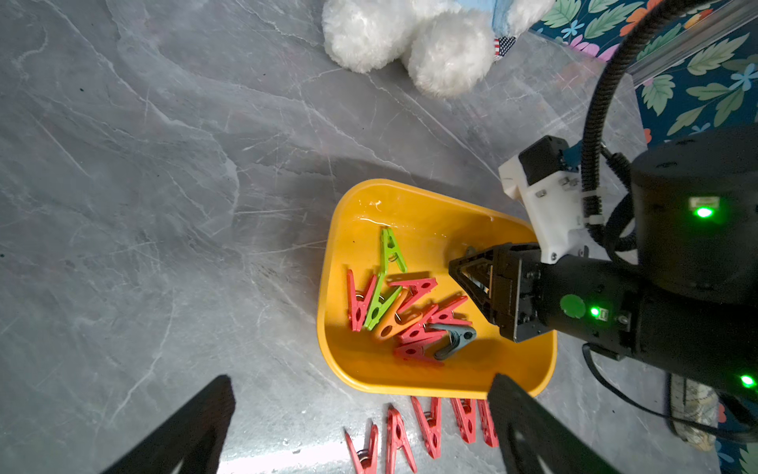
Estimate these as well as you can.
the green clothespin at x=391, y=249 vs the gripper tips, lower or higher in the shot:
Higher
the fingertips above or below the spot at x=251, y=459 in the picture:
Above
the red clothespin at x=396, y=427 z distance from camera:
26cm
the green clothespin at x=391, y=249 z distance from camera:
29cm
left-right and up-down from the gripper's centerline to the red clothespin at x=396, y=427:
3cm right, 18cm down
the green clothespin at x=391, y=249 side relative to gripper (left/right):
Right
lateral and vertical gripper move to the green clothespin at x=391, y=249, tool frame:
3cm right, 5cm down
